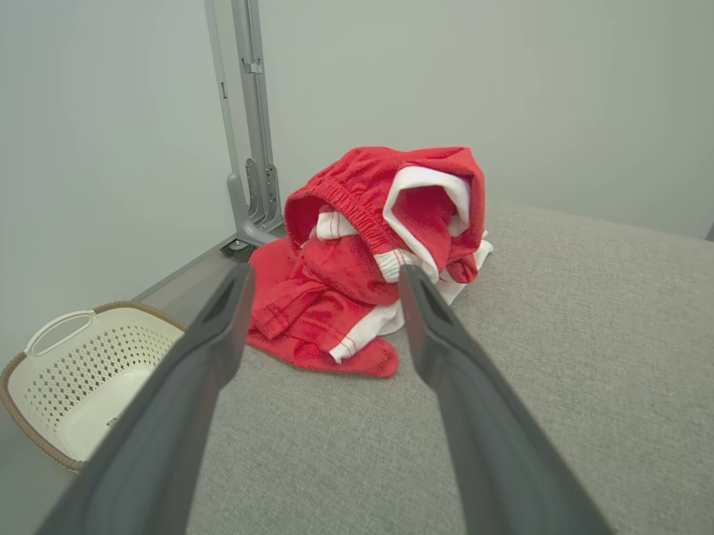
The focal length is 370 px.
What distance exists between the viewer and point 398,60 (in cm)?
73.5

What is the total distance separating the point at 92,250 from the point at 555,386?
72.6cm

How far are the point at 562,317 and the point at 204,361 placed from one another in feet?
1.019

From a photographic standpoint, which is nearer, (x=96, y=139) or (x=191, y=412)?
(x=191, y=412)

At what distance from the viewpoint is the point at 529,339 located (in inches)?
11.52

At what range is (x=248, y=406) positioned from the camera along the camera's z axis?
0.253m

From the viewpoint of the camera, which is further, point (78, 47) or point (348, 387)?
point (78, 47)

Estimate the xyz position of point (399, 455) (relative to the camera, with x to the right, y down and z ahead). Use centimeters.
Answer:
(2.5, 11.3, 22.4)

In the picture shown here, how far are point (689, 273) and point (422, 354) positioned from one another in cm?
40.5

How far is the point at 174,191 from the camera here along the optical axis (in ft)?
2.464

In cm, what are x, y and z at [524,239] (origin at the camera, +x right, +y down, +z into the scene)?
(18.4, -3.1, 42.1)

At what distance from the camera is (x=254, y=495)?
0.210m

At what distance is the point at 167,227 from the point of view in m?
0.759

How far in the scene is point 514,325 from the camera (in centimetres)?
30.5

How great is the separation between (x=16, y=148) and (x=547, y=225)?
29.33 inches

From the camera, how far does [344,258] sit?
0.295m

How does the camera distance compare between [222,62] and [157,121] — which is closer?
[157,121]
